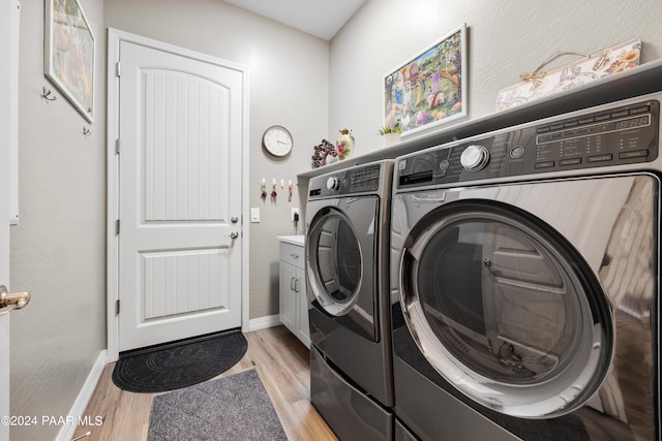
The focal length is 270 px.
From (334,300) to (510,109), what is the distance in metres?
1.03

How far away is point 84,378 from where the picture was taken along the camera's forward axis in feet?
4.74

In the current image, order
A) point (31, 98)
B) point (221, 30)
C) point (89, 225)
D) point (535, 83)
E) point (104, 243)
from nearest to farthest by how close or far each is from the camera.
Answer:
1. point (31, 98)
2. point (535, 83)
3. point (89, 225)
4. point (104, 243)
5. point (221, 30)

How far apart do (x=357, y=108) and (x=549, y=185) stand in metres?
2.01

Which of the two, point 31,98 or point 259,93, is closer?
point 31,98

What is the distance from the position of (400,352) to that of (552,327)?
457 mm

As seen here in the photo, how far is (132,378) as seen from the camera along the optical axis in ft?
5.48

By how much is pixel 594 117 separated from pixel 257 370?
1.97 m

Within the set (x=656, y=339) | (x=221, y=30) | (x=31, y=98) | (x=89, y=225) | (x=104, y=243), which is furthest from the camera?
(x=221, y=30)

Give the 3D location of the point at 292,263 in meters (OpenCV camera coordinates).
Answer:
(-0.29, 0.33, 2.04)

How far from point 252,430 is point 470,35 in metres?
2.29

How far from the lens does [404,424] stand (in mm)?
923

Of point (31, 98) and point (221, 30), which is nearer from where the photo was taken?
point (31, 98)

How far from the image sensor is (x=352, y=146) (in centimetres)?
224

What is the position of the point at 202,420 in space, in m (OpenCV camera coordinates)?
(-0.63, 0.99, 1.34)

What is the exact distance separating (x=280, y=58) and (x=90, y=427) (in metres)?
2.84

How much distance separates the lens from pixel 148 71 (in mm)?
1987

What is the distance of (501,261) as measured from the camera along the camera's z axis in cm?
67

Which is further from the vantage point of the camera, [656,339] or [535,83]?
[535,83]

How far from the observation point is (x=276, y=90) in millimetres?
2480

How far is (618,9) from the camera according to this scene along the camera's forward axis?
1001 millimetres

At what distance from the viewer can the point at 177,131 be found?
207 centimetres

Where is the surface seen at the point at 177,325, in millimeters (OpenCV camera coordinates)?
(-1176, 807, 2082)
